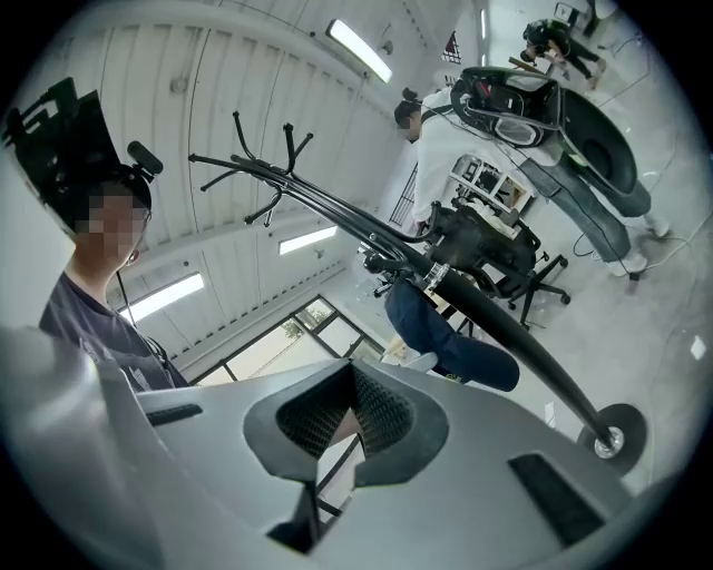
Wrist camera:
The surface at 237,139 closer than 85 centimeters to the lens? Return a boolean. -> false
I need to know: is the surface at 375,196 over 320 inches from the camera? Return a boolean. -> false
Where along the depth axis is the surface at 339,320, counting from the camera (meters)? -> That's 4.257 meters.
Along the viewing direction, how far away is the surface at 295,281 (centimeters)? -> Looks like 382.6 centimeters.
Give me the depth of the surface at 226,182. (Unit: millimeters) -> Depth: 1378 millimeters.
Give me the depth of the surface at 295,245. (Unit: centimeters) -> 242.3 centimeters from the camera.
